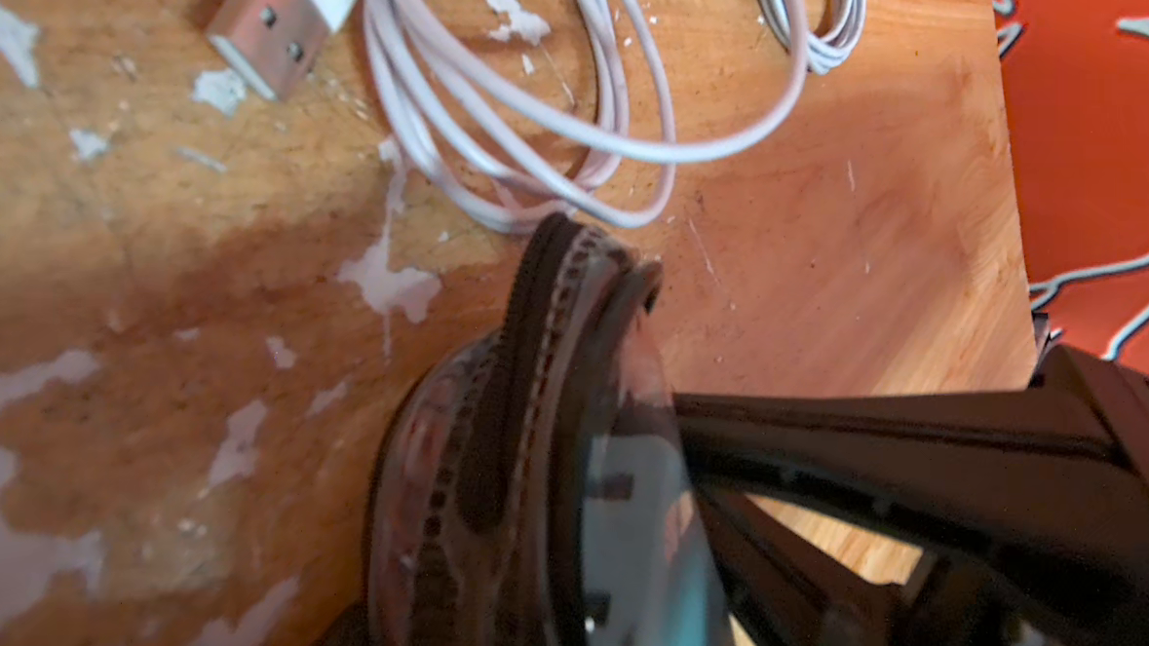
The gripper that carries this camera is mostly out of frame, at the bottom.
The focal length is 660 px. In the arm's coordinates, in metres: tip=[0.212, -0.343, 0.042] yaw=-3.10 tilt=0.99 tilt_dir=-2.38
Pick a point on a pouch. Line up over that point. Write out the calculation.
Pouch: at (521, 510)
Where the gripper would land: (598, 636)
Error right in the image ~ -0.025 m
Error up in the image ~ 0.022 m
Image right, in the arm's axes = (cos(yaw), sin(yaw)) = (cos(-3.10), sin(-3.10)) = (-0.999, -0.042)
Image up, in the arm's axes = (-sin(yaw), cos(yaw)) = (0.042, -0.999)
Move = error right * image right + error up * image up = -0.025 * (-0.999, -0.042) + 0.022 * (0.042, -0.999) = (0.026, -0.021) m
New position = tip + move = (0.212, -0.343) + (0.026, -0.021) = (0.238, -0.364) m
Distance to move = sqrt(0.026**2 + (-0.021)**2) = 0.033 m
Lined up before moving (within 0.02 m)? 0.033 >= 0.02, so no
